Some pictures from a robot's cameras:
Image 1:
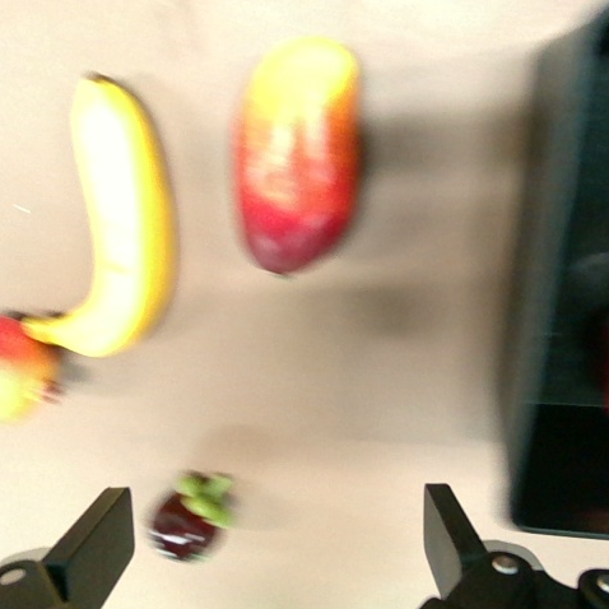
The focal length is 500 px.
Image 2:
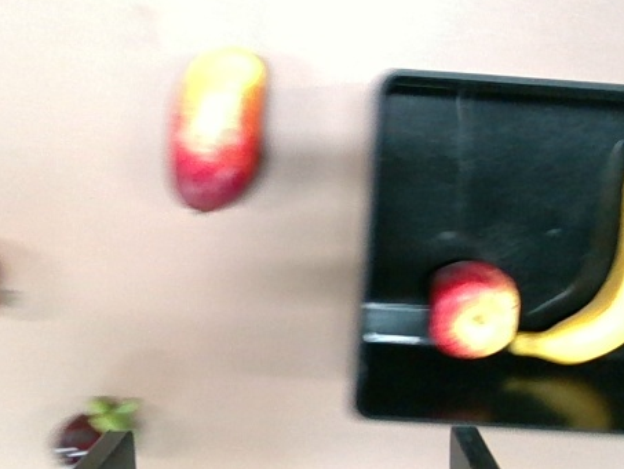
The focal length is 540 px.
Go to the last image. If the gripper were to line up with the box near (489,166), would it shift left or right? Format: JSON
{"estimate": "right"}
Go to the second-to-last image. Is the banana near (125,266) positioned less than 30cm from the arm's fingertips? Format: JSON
{"estimate": true}
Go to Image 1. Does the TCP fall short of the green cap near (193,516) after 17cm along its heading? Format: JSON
{"estimate": true}
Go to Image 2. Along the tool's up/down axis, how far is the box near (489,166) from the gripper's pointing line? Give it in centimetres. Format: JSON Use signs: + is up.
{"up_cm": 9.7}
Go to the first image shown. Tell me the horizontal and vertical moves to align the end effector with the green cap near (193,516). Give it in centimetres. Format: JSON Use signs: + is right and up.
{"right_cm": -8.5, "up_cm": -12.1}
